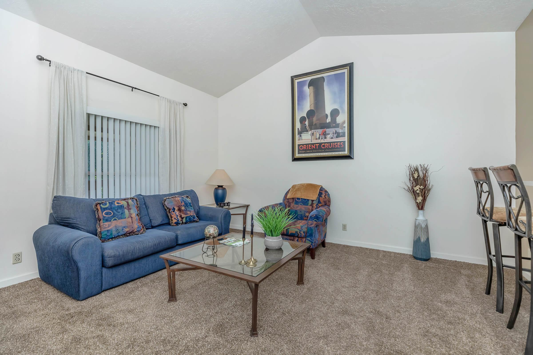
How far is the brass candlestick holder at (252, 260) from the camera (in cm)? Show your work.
Endpoints: (252, 234), (251, 267)
Physical size ≈ 26.0 cm
Size in pixels = √((252 − 251)² + (267 − 234)²) = 33 px
Focal length ≈ 250 px
Distance from the camera = focal length × physical size / size in pixels = 250 × 26.0 / 33 = 197.0 cm
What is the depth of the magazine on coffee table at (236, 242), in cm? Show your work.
Endpoints: (219, 242), (250, 242)
Physical size ≈ 32.0 cm
Size in pixels = 250 − 219 = 31 px
Distance from the camera = focal length × physical size / size in pixels = 250 × 32.0 / 31 = 258.1 cm
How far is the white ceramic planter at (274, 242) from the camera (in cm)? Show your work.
Endpoints: (264, 242), (283, 242)
Physical size ≈ 17.8 cm
Size in pixels = 283 − 264 = 19 px
Distance from the camera = focal length × physical size / size in pixels = 250 × 17.8 / 19 = 234.2 cm
